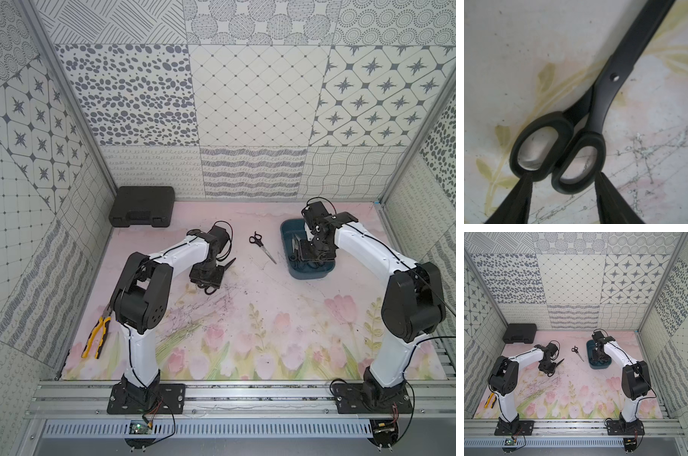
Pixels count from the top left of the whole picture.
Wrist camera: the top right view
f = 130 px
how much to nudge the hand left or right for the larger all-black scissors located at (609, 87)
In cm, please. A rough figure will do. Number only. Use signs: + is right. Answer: 3
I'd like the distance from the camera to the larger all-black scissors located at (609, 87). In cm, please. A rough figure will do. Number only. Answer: 8
